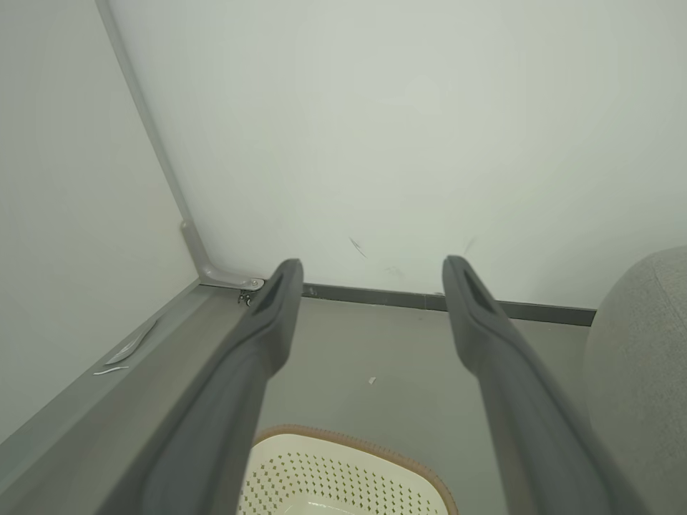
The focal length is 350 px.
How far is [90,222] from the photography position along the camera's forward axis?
74.4cm

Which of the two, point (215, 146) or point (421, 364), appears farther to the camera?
point (215, 146)

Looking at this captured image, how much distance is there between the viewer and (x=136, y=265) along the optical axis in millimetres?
846

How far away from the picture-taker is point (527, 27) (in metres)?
0.509

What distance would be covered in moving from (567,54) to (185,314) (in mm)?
1023

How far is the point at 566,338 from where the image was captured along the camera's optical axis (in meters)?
0.721

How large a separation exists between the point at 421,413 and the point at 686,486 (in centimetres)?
42.8

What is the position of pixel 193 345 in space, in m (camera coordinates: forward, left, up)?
(0.906, 0.378, -0.222)

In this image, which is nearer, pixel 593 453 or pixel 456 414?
pixel 593 453

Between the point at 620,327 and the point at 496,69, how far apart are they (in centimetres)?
41.9

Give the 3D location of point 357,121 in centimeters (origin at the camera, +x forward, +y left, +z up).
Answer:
(68.1, -2.7, 26.2)

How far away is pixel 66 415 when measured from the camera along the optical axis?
0.734m

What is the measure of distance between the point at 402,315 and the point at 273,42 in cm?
64.0

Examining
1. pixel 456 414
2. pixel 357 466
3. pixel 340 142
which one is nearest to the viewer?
pixel 357 466

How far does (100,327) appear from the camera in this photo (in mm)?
776

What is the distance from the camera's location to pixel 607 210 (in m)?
0.604

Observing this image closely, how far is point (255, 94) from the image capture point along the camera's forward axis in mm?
730

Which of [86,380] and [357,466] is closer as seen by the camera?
[357,466]

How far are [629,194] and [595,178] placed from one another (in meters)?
0.062

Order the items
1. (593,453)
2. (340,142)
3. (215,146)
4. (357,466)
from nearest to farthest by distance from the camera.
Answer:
1. (593,453)
2. (357,466)
3. (340,142)
4. (215,146)

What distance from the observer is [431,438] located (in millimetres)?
596

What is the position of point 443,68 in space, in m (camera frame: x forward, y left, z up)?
(0.580, -0.165, 0.314)

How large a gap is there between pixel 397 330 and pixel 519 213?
0.363 meters
